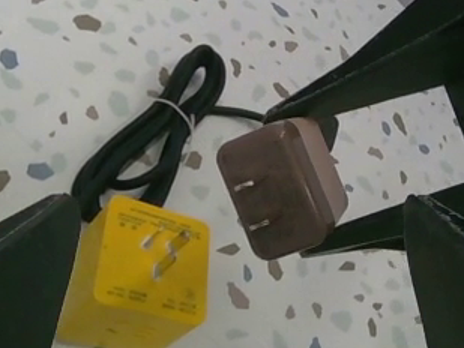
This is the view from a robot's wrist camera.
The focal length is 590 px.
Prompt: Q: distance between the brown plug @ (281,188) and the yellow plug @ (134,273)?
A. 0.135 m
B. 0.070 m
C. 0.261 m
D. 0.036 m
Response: A

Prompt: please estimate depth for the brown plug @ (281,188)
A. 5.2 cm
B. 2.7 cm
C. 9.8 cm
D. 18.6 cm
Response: D

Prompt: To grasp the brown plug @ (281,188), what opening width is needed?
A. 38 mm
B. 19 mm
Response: A

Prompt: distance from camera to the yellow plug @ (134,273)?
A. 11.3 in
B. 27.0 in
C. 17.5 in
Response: A

